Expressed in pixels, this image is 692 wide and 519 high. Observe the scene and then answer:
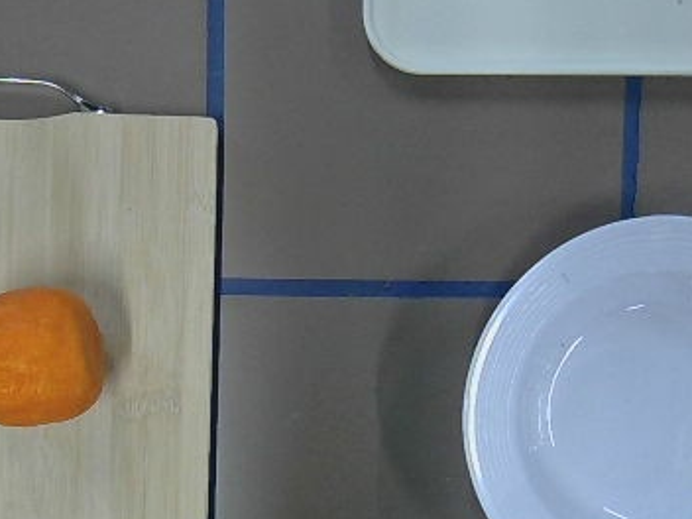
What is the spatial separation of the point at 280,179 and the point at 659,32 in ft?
0.77

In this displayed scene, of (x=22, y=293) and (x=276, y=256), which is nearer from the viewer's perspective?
(x=22, y=293)

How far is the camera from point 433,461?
0.54 metres

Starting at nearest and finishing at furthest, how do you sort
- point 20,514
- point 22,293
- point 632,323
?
1. point 22,293
2. point 20,514
3. point 632,323

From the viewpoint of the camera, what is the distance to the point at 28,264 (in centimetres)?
50.4

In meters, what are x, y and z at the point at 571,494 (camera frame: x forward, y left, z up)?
(0.530, -0.129, -0.135)

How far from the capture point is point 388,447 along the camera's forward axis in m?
0.53

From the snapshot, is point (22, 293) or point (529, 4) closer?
point (22, 293)

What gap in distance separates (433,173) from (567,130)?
82mm

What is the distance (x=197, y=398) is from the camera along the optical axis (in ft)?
1.68

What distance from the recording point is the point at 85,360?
1.523 feet

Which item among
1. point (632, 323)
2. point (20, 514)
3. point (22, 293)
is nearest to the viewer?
point (22, 293)

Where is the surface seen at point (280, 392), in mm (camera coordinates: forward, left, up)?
(524, 38, -77)

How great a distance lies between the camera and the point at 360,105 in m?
0.53

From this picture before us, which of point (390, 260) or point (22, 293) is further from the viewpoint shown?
point (390, 260)

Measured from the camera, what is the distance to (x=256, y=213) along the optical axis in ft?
1.72

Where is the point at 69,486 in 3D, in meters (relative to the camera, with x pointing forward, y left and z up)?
(0.503, 0.158, -0.130)

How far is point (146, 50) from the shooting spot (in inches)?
20.45

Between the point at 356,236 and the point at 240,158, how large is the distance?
0.265 ft

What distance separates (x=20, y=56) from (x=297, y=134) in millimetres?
164

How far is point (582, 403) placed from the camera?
539 millimetres

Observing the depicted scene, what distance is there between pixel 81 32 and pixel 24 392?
0.21m

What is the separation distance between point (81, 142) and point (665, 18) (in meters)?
0.34
